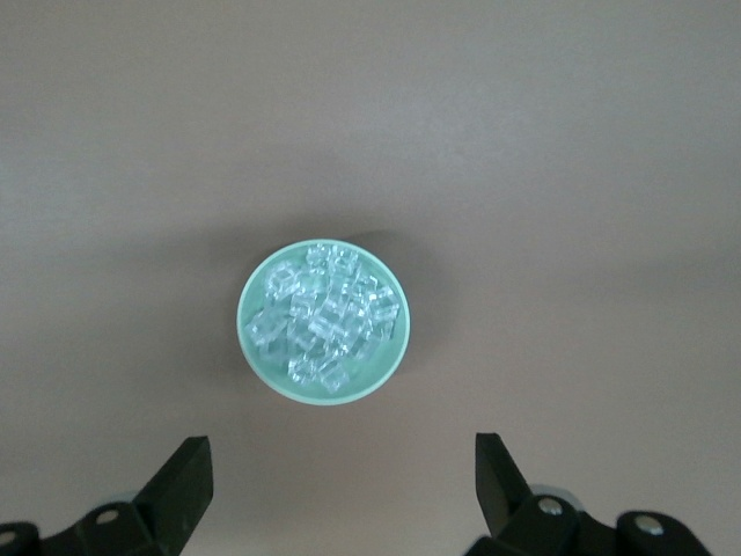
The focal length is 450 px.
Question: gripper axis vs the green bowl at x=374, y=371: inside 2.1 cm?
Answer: No

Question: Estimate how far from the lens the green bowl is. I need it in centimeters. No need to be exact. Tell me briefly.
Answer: I'd say 36 cm.

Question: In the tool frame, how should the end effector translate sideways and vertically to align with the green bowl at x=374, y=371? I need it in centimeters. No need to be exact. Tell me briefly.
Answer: Shift 1 cm right and 4 cm down.

